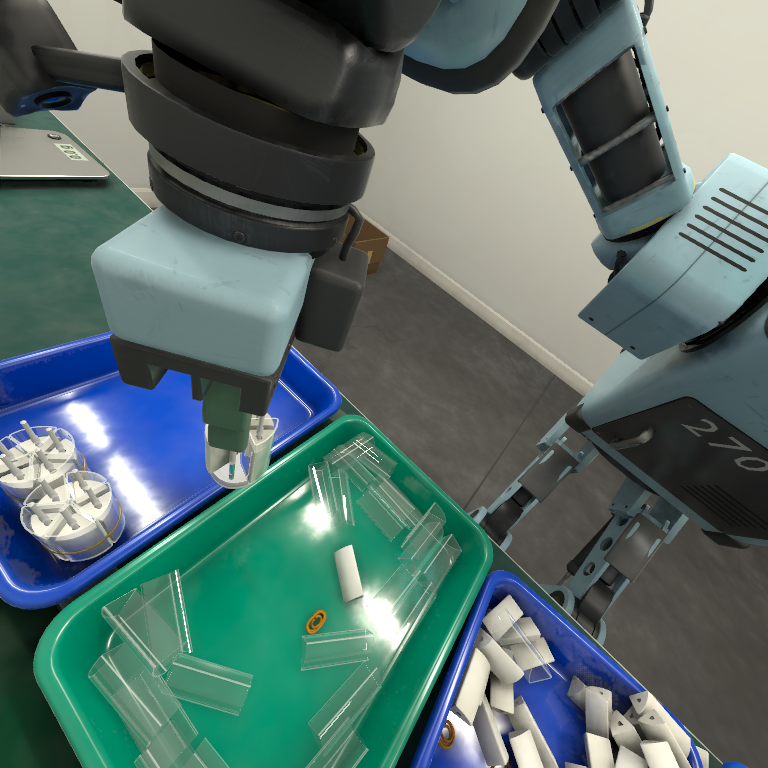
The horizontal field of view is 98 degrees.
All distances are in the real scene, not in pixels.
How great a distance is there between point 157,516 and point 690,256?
557 mm

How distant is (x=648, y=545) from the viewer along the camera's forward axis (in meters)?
0.681

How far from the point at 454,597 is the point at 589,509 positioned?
1565mm

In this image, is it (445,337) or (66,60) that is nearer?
(66,60)

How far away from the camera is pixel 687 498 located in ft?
1.870

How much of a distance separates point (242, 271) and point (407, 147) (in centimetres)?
270.3

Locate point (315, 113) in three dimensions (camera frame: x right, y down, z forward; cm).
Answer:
(-1.6, -6.4, 7.9)

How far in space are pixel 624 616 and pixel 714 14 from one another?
238.0 centimetres

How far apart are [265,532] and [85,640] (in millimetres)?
127

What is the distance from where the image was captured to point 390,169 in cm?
240.6

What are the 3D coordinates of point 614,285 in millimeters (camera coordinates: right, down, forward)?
(260, -111, 374)

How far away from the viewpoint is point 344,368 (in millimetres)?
1574

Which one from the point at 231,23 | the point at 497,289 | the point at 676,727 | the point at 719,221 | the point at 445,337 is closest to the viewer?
the point at 231,23

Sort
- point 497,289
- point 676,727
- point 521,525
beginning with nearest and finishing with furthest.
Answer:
point 676,727 < point 521,525 < point 497,289

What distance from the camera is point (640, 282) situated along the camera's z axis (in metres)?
0.349

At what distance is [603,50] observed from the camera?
0.261m

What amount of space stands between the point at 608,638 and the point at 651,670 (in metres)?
0.163

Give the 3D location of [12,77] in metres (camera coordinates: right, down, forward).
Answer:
(-0.112, -0.092, 0.100)

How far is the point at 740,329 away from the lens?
1.134 feet

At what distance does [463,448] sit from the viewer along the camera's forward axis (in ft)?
4.937

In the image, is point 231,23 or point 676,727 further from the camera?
point 676,727

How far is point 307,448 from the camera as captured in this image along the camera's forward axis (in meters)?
0.333
